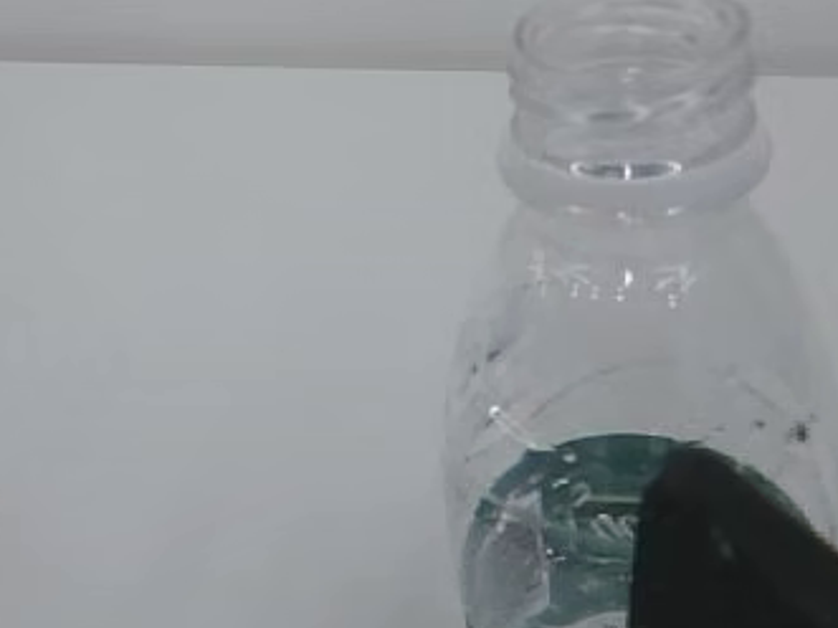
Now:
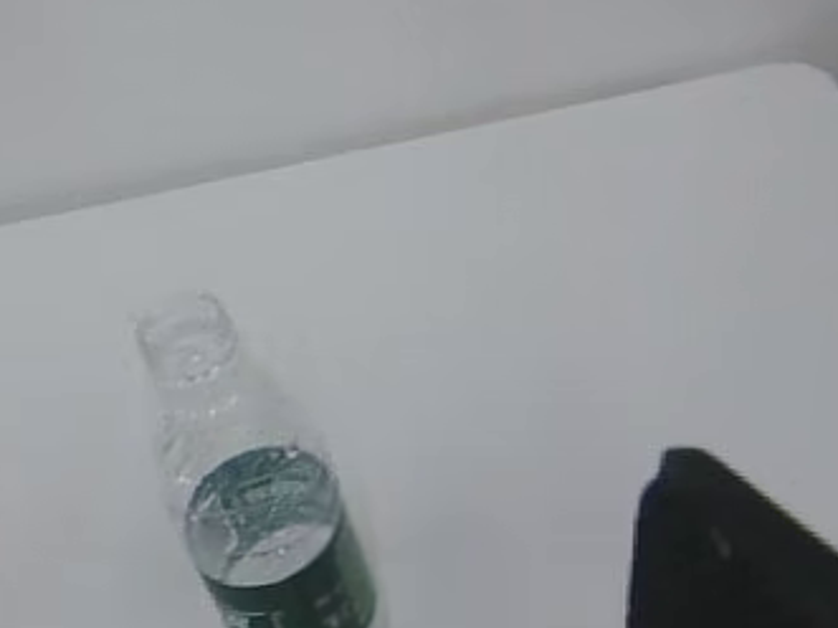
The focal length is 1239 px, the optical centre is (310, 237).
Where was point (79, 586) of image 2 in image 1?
[262, 590]
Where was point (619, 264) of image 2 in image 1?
out of view
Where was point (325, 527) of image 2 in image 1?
out of view
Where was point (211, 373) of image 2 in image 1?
[660, 171]
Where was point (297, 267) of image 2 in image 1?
[732, 210]
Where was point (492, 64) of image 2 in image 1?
out of view
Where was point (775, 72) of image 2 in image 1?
out of view
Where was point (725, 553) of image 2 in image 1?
on the gripper
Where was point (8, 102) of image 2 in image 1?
out of view
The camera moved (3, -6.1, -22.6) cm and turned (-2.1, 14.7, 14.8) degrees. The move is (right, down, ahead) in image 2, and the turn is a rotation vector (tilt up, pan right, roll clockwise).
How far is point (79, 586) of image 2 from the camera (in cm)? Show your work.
Match in image 1: (262, 590)
Lens distortion: small
Without the rotation = (262, 590) rotated by (2.1, -14.7, -14.8) degrees = (30, 595)
Shift in x = 30 - 79 = -49 px
Pixels from centre = 30 - 310 = -280 px
Depth = (focal length * move right - pixels from centre * move ahead) / shift = (1239 * 3 - (-280) * (-22.6)) / (-49) = (3717 - 6328) / (-49) = -2611 / (-49) = 53.3 cm
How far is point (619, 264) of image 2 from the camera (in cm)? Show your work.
Match in image 1: out of view, so can't triangulate
Estimated depth ~ 61.1 cm
